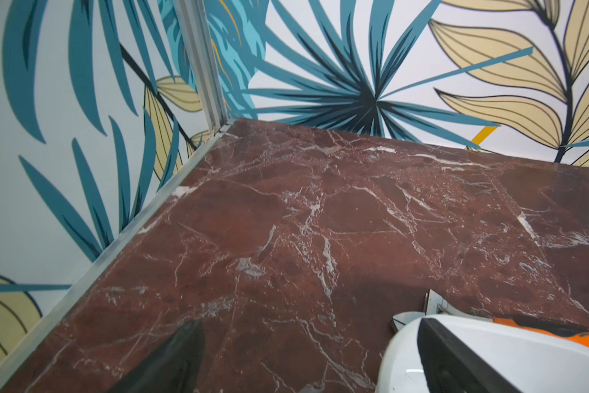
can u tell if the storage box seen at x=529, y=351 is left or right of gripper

right

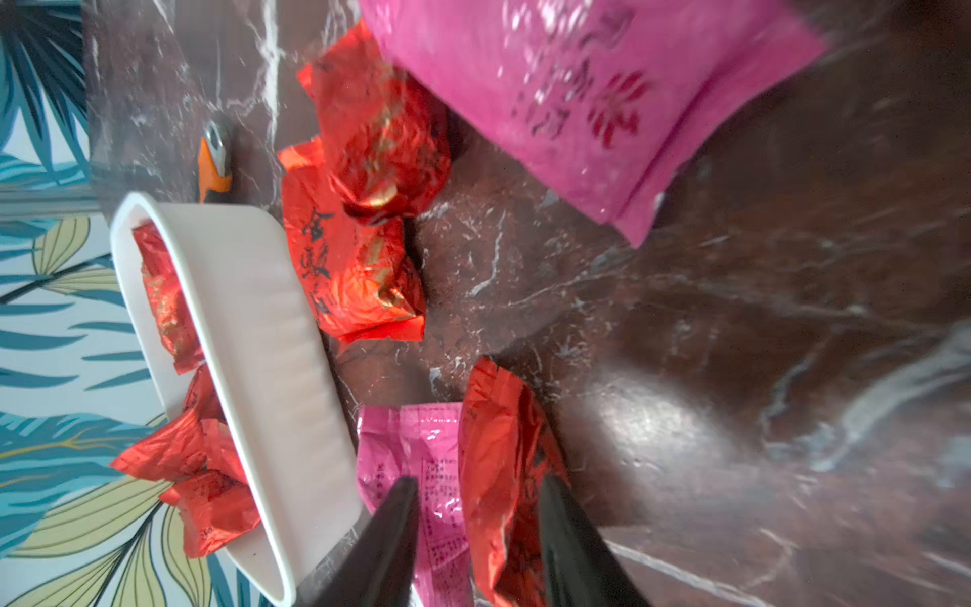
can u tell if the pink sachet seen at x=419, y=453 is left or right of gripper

left

